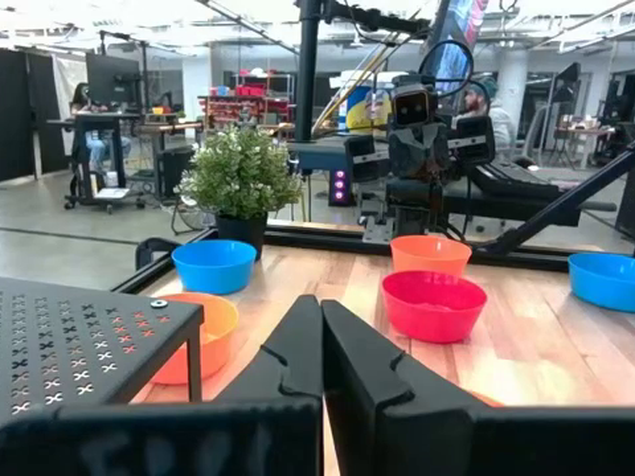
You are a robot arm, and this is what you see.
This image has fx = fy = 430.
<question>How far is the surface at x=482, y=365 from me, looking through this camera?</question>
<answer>50.4 cm</answer>
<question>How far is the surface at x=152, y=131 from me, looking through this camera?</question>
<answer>292.0 cm</answer>
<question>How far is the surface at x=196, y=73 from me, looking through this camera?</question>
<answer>360.6 cm</answer>
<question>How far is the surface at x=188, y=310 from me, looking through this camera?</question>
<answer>24.3 cm</answer>
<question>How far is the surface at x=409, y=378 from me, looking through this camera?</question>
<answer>6.7 cm</answer>
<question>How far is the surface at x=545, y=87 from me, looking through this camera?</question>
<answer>277.5 cm</answer>
